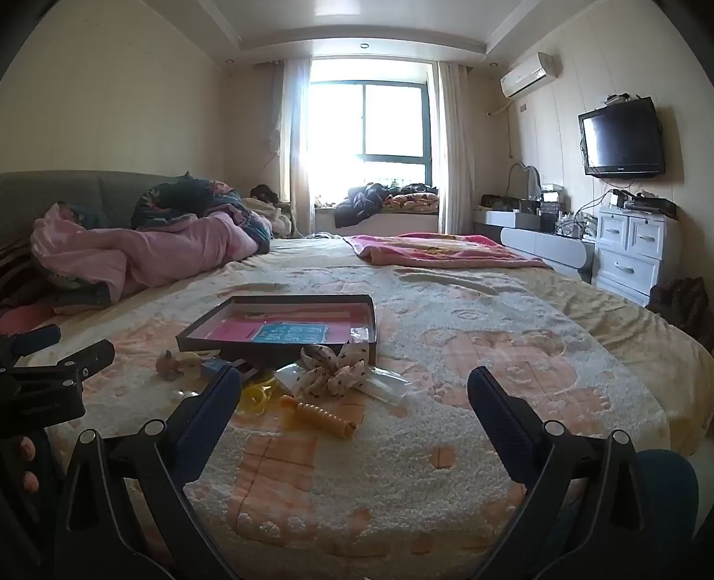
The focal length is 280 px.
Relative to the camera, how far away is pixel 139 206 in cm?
100.3

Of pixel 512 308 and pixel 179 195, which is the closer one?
pixel 512 308

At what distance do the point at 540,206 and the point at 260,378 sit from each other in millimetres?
2682

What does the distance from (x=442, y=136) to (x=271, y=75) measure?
2.190 meters

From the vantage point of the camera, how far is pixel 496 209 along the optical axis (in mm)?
2686

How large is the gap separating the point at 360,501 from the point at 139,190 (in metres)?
2.021

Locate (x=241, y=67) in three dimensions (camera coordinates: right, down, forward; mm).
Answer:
(-1387, -2711, 2336)

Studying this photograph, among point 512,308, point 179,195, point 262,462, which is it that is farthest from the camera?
point 179,195

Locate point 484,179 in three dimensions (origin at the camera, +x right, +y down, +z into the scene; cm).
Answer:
(151.5, -130.5, 286.1)

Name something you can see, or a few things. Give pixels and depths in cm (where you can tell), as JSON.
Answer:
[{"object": "yellow clip", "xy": [256, 393], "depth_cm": 27.6}, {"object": "ribbed orange hair clip", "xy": [324, 415], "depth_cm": 23.8}, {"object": "wall-mounted television", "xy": [622, 137]}, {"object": "clear plastic packet", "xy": [385, 384]}, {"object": "spotted fabric scrunchie", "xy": [333, 370]}, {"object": "blue card", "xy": [292, 333], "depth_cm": 46.5}]

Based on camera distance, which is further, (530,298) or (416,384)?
(530,298)

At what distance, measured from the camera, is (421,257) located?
1.010 m

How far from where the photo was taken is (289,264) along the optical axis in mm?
1069

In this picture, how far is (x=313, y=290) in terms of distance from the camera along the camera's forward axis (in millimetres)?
727

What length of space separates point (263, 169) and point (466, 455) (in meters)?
3.222

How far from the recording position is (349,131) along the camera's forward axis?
328.0 centimetres

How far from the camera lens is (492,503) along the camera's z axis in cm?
14.9

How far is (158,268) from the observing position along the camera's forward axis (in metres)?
0.767
